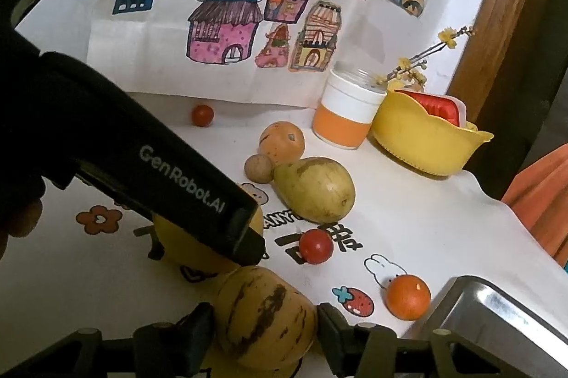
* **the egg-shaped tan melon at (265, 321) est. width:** 1.7 inches
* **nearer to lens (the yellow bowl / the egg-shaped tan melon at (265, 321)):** the egg-shaped tan melon
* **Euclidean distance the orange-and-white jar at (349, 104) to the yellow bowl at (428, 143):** 4.9 inches
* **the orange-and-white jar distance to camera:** 16.2 inches
